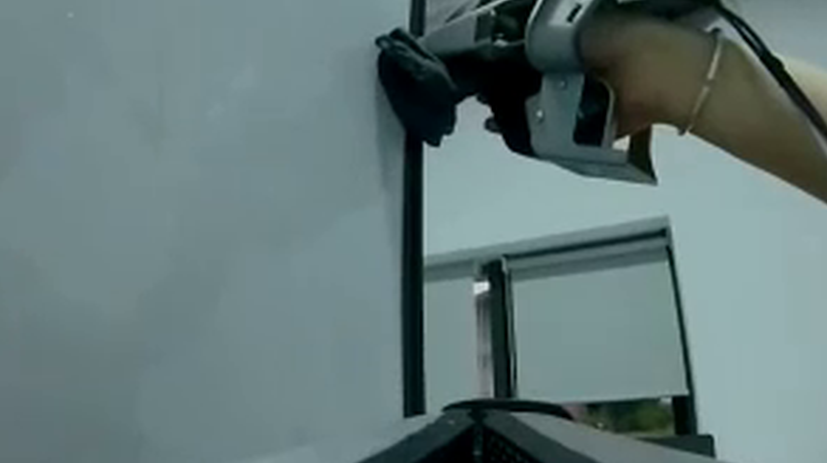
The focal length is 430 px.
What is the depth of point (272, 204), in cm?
17.7
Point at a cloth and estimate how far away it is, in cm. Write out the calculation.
Pixel: (413, 86)
Edges: (375, 49), (453, 127)
Size in the image = √((453 − 375)² + (127 − 49)²) = 110 px
True size ≈ 7.7 cm
Distance = focal length × true size ÷ size in the image = 430 × 7.7 ÷ 110 = 30.1 cm
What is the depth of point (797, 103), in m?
0.17
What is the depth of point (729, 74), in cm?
19.7
